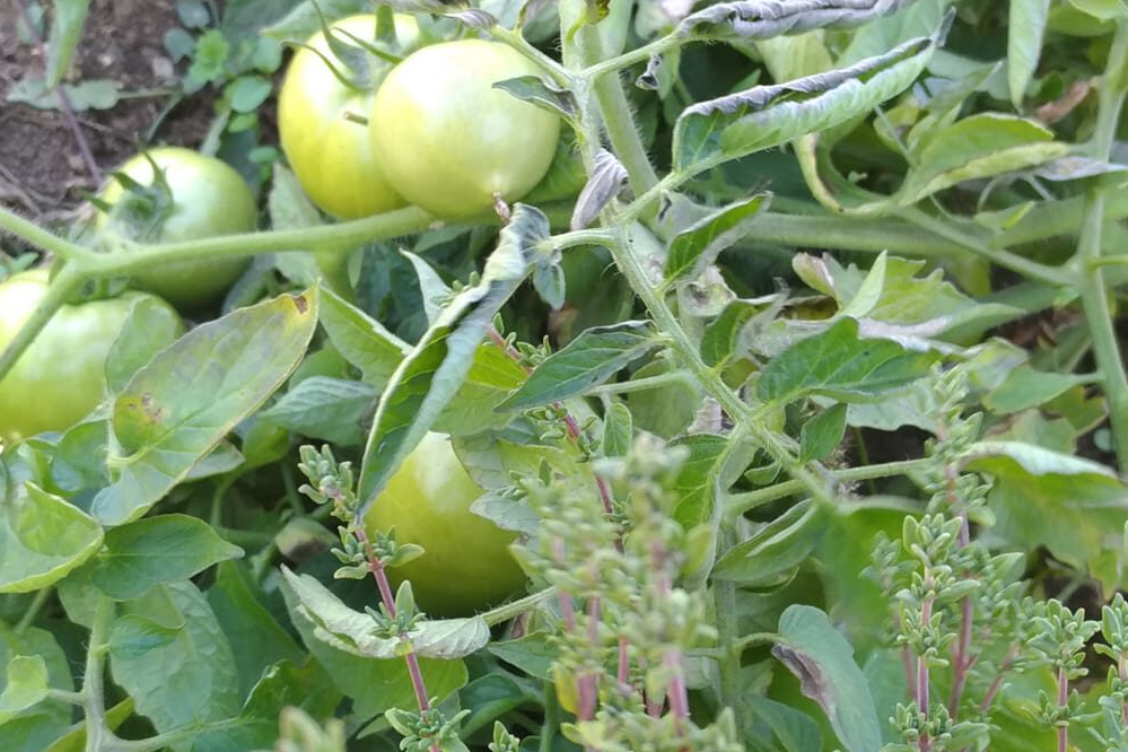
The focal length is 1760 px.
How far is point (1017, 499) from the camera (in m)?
0.55
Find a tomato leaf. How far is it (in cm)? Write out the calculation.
Position in the image: (445, 355)
Endpoints: (359, 508), (539, 211)
Size in the image = √((539 - 359)² + (508 - 211)²) = 347 px
True size ≈ 7.7 cm
Depth = focal length × true size / size in the image = 1760 × 7.7 / 347 = 39.1 cm
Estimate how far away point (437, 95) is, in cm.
53.7
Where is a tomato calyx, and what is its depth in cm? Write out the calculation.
Position in the image: (358, 52)
Endpoints: (298, 49), (401, 43)
Size in the image = √((401 - 298)² + (49 - 43)²) = 103 px
True size ≈ 3.4 cm
Depth = focal length × true size / size in the image = 1760 × 3.4 / 103 = 58.1 cm
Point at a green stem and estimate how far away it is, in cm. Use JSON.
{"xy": [1094, 248], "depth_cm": 58.4}
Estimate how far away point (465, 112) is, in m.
0.54
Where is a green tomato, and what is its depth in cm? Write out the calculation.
Position in the image: (337, 122)
Endpoints: (333, 213), (349, 16)
Size in the image = √((349 - 333)² + (213 - 16)²) = 198 px
True size ≈ 6.7 cm
Depth = focal length × true size / size in the image = 1760 × 6.7 / 198 = 59.6 cm
